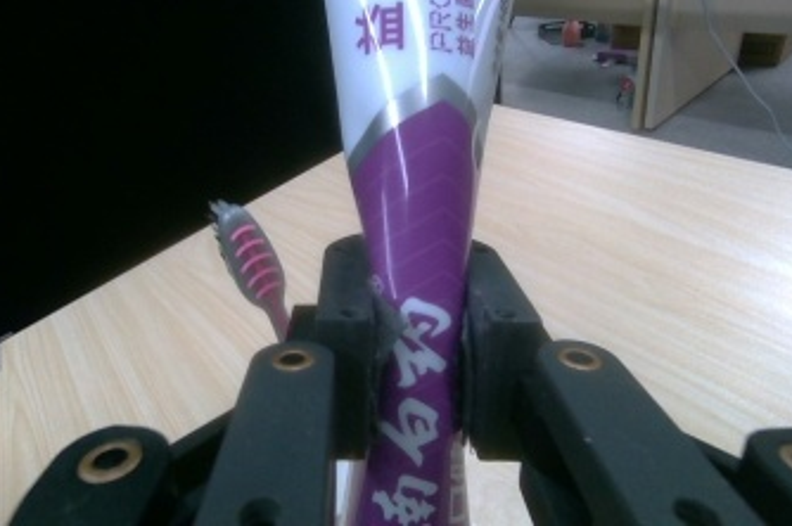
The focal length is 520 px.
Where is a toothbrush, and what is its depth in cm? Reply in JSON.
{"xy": [252, 261], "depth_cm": 14.3}
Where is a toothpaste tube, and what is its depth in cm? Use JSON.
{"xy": [409, 174], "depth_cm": 8.2}
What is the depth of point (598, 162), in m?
0.442
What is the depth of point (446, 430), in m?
0.079
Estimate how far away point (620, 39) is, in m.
2.175
